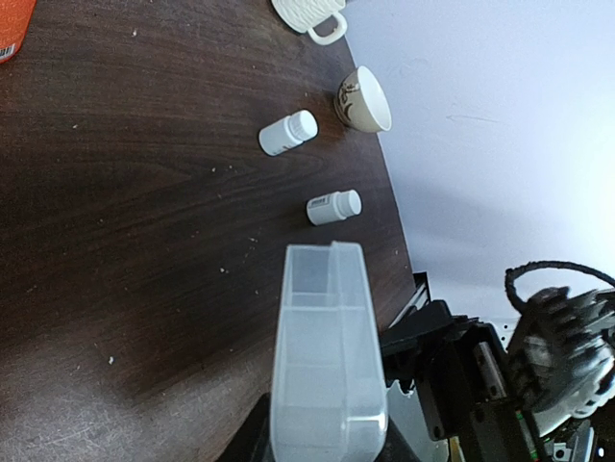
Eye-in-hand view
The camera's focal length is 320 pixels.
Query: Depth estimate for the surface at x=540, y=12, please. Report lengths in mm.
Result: Close to 448 millimeters.
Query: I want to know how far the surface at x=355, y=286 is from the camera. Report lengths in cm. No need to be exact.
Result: Close to 8 centimeters.
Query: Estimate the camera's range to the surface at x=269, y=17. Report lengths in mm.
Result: Roughly 397 millimeters.
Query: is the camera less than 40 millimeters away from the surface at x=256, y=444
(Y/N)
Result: N
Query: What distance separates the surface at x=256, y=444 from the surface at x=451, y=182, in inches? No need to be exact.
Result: Roughly 27 inches in a straight line.
